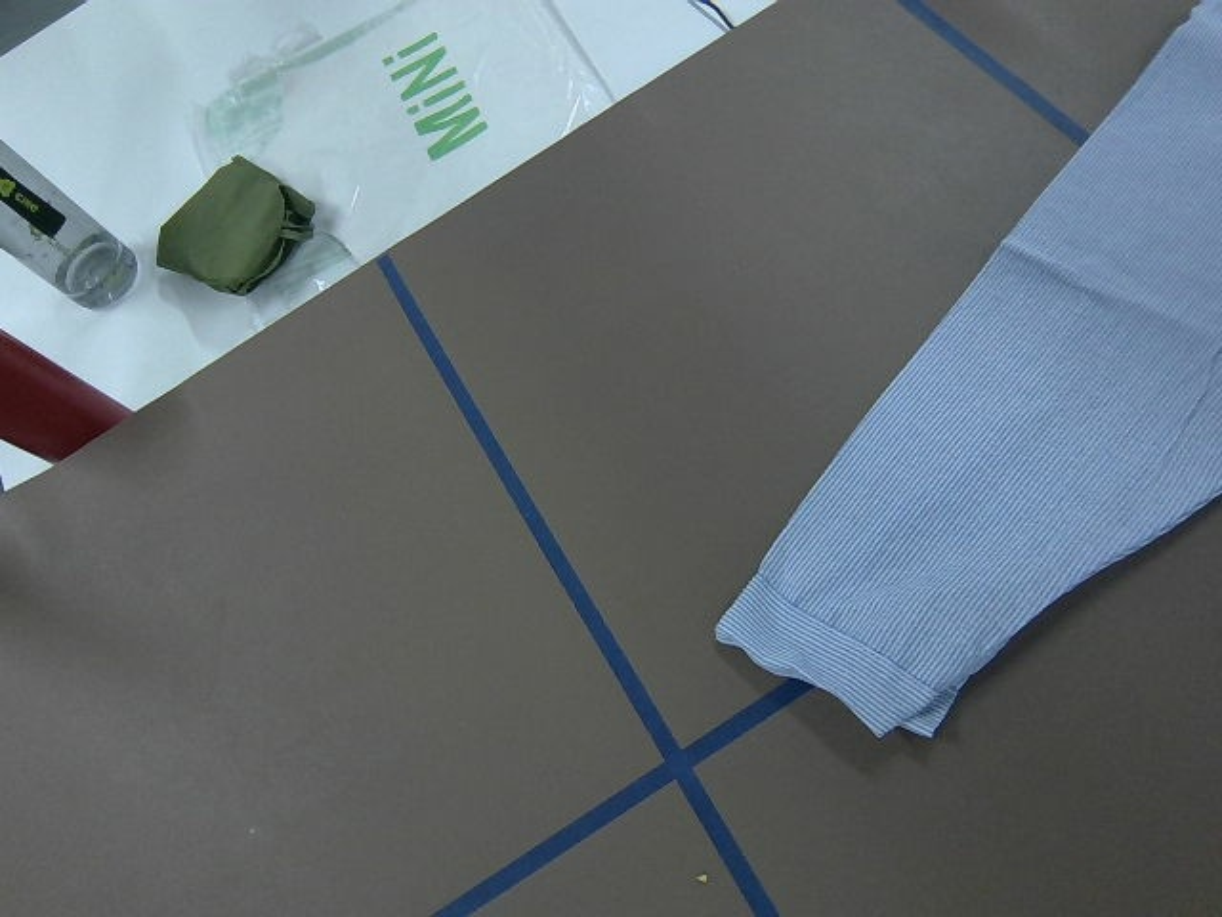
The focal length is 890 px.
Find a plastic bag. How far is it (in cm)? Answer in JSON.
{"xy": [421, 98], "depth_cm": 82.0}
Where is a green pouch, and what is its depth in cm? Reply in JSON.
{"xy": [230, 220], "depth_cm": 75.5}
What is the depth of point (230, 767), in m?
0.495
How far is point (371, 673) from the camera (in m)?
0.499
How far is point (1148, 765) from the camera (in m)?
0.396
